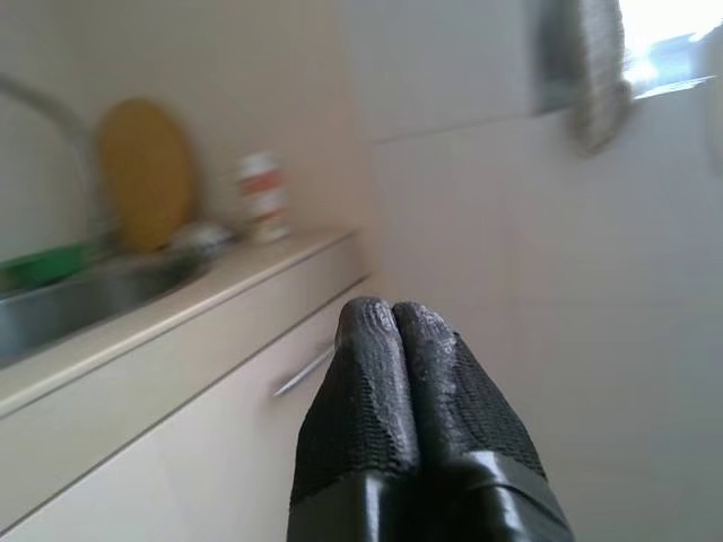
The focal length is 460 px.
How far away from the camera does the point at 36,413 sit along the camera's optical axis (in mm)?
330

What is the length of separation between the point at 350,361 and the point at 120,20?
100.8 centimetres

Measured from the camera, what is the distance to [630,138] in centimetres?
51.5

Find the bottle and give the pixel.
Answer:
(260, 197)

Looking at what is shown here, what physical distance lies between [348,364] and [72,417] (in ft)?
1.218

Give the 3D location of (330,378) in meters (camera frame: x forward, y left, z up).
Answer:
(0.072, 0.005, -0.017)

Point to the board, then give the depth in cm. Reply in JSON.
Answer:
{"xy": [144, 169], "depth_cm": 86.8}

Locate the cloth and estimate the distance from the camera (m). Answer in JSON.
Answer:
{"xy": [599, 68], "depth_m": 0.505}

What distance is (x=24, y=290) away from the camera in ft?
2.507

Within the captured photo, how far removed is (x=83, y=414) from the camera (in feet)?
1.174

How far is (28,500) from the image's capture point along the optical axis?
12.89 inches

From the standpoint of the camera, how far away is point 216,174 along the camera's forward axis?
32.94 inches

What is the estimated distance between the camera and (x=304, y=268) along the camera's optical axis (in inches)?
23.68

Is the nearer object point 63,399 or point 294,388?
point 63,399

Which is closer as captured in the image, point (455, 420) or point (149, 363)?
point (455, 420)

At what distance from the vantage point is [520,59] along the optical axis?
0.545 m

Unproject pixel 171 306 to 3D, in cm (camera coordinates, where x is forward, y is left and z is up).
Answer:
(46.1, 19.5, -3.8)

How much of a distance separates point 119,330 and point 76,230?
61.3 cm

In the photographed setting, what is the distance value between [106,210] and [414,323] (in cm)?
95.9

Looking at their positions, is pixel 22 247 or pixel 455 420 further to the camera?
pixel 22 247
